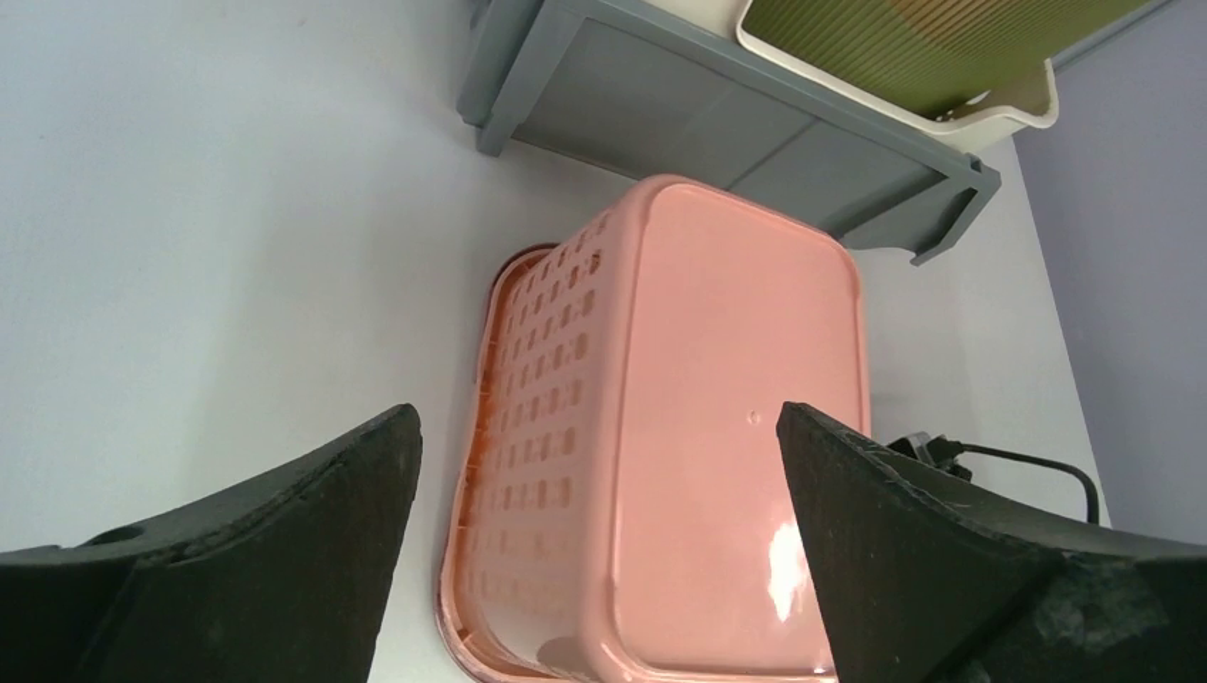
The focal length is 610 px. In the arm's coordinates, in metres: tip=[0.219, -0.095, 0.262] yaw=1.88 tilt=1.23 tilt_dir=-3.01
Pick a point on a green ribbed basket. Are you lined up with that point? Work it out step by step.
Green ribbed basket: pixel (924, 53)
Where the gripper would land if lowered vertically: (414, 489)
Offset right in the picture ≈ 0.256 m
Offset up in the picture ≈ 0.262 m
Picture right, in the arm's axes = (cos(yaw), sin(yaw)) = (cos(1.88), sin(1.88)) = (-0.304, 0.953)
Picture up, in the arm's axes = (-sin(yaw), cos(yaw)) = (-0.953, -0.304)
Move = offset right × picture right + offset up × picture up = 0.256 × (-0.304, 0.953) + 0.262 × (-0.953, -0.304) = (-0.328, 0.164) m
Target = tip + move = (0.219, -0.095) + (-0.328, 0.164) = (-0.109, 0.069) m
Distance to move = √((-0.328)² + 0.164²) = 0.367 m
Lined up (within 0.02 m)? 0.367 ≥ 0.02, so no
